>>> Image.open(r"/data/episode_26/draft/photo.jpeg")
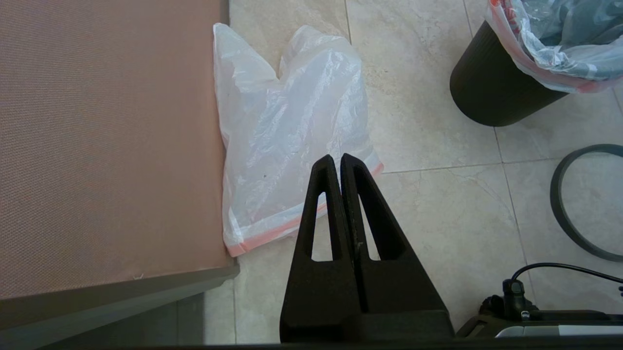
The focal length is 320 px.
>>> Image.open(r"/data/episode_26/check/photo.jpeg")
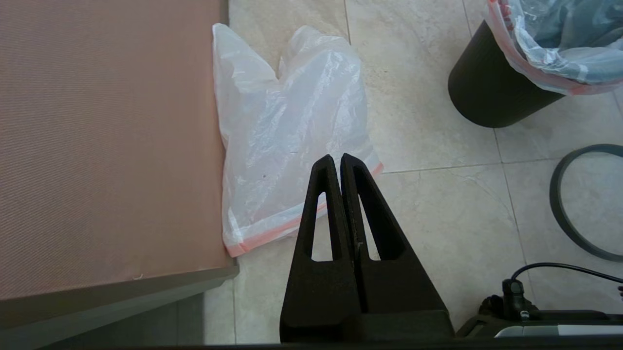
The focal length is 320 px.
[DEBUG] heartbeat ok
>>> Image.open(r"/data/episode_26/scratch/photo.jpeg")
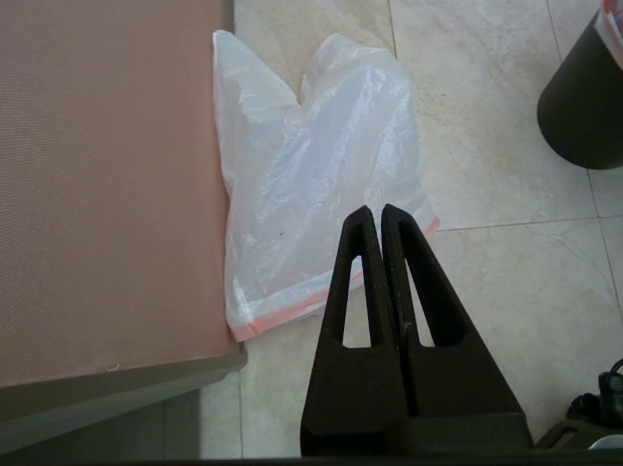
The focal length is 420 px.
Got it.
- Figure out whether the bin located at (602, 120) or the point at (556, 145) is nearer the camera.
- The bin located at (602, 120).
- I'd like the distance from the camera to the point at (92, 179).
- 31.6 cm.
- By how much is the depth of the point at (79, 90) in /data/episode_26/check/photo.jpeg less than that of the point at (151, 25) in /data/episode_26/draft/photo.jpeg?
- 12.0 cm.
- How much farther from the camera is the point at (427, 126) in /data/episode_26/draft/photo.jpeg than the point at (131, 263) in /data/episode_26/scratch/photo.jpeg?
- 37.5 cm.
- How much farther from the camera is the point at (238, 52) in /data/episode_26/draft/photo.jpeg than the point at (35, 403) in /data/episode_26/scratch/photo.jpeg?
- 37.7 cm.
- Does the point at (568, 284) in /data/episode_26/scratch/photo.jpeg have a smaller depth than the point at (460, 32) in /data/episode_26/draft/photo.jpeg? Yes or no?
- Yes.
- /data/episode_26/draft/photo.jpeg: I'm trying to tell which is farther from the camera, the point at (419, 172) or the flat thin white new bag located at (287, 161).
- The point at (419, 172).
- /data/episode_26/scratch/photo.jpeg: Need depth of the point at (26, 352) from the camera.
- 24.7 cm.
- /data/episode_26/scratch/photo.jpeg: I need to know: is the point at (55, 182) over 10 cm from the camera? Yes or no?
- Yes.
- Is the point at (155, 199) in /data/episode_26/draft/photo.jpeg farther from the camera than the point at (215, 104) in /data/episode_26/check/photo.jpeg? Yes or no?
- No.
